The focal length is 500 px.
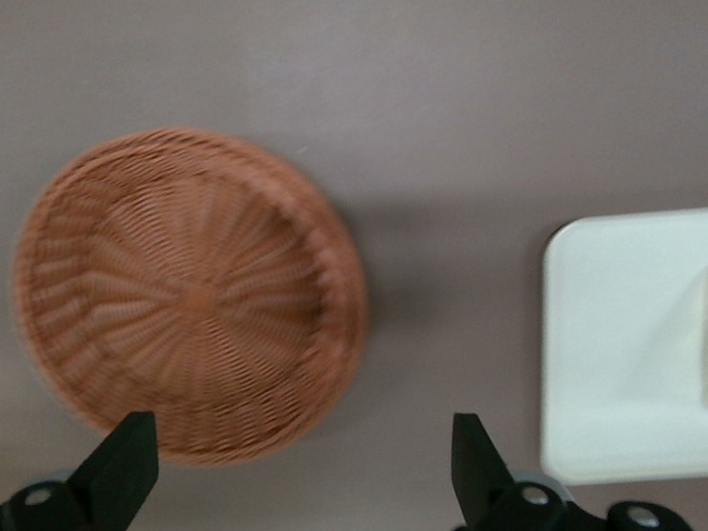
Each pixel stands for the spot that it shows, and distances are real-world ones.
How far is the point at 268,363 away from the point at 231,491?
159 millimetres

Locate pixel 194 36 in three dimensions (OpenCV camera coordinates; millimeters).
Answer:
(-133, -190, 410)

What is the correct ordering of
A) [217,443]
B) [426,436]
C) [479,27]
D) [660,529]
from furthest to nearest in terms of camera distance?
[426,436] → [217,443] → [479,27] → [660,529]

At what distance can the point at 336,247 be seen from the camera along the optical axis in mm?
392

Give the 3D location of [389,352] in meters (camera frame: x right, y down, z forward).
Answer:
(0.034, 0.082, 0.479)

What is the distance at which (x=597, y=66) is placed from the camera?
0.41m

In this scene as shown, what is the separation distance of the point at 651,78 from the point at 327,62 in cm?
27.1

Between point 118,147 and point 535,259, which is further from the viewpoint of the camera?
point 535,259

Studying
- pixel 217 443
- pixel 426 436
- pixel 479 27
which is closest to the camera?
pixel 479 27

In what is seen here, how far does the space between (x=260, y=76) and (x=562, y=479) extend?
0.48 m

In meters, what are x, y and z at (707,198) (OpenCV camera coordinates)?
(0.310, -0.059, 0.441)

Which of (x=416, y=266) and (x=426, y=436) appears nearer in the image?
(x=416, y=266)

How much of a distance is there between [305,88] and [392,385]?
0.935 feet

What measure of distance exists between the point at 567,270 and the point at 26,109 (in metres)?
0.50

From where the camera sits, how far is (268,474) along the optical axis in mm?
513

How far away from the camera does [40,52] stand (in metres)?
0.41

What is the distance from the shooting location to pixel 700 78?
1.368ft

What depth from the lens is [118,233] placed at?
1.447 ft

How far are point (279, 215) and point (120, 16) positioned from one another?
20.9 centimetres

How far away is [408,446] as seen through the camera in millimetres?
504

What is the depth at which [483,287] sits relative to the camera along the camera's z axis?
1.518ft

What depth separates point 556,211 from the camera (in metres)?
0.45

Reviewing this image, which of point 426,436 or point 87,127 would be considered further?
point 426,436
